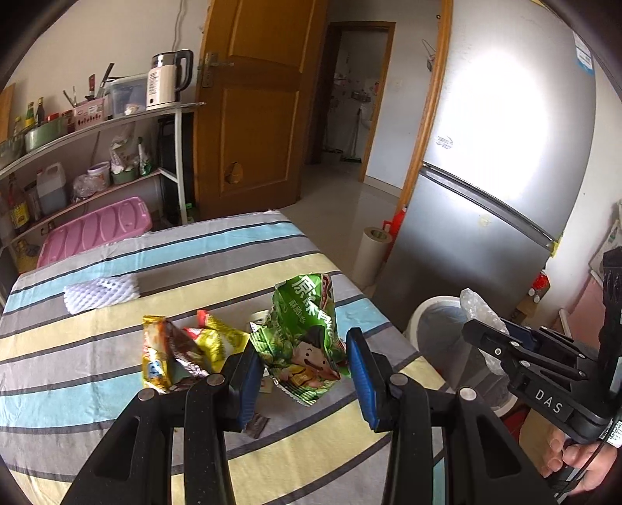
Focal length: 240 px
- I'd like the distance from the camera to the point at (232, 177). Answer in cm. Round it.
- About 117 cm.
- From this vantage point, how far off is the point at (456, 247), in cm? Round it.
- About 61 cm.
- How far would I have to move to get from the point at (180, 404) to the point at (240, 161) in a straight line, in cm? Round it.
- About 131 cm.
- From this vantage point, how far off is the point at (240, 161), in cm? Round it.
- About 116 cm.
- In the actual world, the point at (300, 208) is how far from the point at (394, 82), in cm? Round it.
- About 169 cm.
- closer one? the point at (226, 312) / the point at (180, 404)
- The point at (180, 404).
